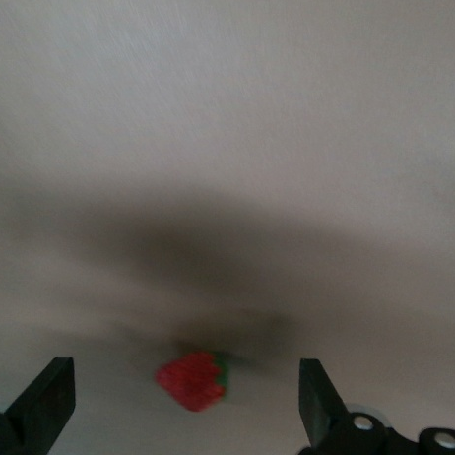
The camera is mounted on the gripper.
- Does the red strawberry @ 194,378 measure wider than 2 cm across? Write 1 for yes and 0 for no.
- 1
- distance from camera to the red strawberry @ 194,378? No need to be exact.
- 8 in
